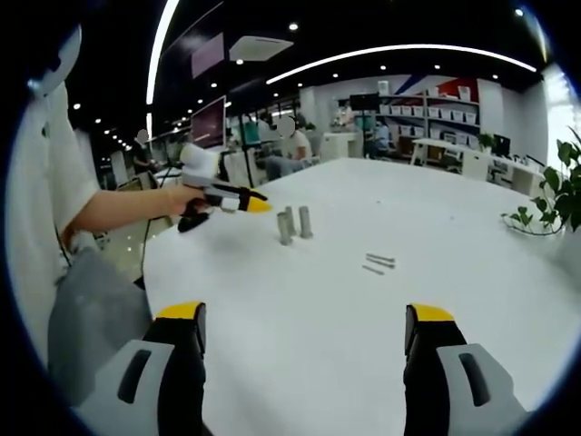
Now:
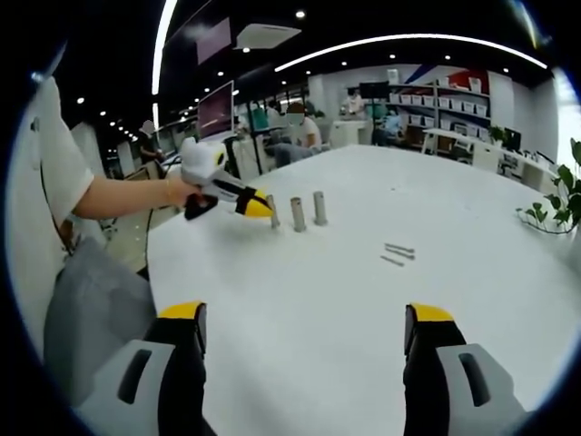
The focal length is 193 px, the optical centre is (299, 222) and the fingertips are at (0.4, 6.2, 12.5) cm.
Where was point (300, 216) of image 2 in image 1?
[286, 230]
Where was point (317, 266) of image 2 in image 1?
[302, 276]
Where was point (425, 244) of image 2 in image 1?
[408, 253]
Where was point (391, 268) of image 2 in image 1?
[373, 277]
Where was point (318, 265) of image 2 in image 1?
[303, 275]
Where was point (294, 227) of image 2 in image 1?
[280, 241]
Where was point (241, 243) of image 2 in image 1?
[233, 254]
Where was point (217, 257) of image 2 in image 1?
[212, 266]
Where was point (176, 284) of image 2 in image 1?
[173, 292]
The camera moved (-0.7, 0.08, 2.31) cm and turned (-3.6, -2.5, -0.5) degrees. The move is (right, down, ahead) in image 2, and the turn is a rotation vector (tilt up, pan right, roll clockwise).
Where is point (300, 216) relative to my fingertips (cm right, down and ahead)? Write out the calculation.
Same point in image 1: (286, 230)
Lens distortion: small
With the camera's turn undone = (286, 230) rotated by (3.6, 2.5, 0.5) degrees = (294, 218)
Shift in x = 294 - 300 = -6 px, too small to triangulate
Estimated depth ≈ 35.2 cm
Right of the camera = (x - centre x) · depth / focal length = (300 - 299) · 35.2 / 193 = 0.2 cm
Down from the camera = (y - centre y) · depth / focal length = (216 - 222) · 35.2 / 193 = -1.1 cm
Offset = (right, down, depth) - fingertips = (0.2, -1.1, 35.2) - (0.4, 6.2, 12.5) = (-0.2, -7.3, 22.7) cm
Between the fingers? no
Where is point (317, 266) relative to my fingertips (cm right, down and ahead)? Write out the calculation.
Same point in image 1: (302, 276)
Lens distortion: small
With the camera's turn undone = (302, 276) rotated by (3.6, 2.5, 0.5) degrees = (310, 263)
Shift in x = 310 - 317 = -7 px, too small to triangulate
Estimated depth ≈ 28.1 cm
Right of the camera ≈ 2.6 cm
Down from the camera ≈ 6.6 cm
Offset = (right, down, depth) - fingertips = (2.6, 6.6, 28.1) - (0.4, 6.2, 12.5) = (2.2, 0.4, 15.6) cm
Between the fingers? no
